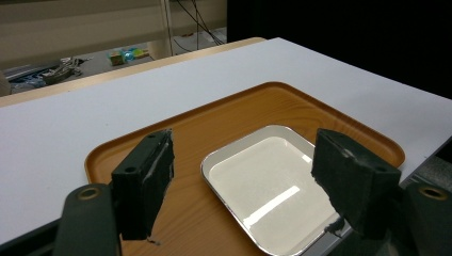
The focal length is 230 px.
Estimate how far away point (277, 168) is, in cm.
31.2
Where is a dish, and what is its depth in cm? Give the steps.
Location: (267, 187)
Opposite edges: (240, 137), (317, 239)
Apparent size = sqrt((317 - 240)^2 + (239 - 137)^2) = 128 px
Physical size: about 15.8 cm
Depth = focal length * physical size / apparent size = 230 * 15.8 / 128 = 28.4 cm
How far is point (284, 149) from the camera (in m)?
0.337
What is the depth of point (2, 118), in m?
0.408
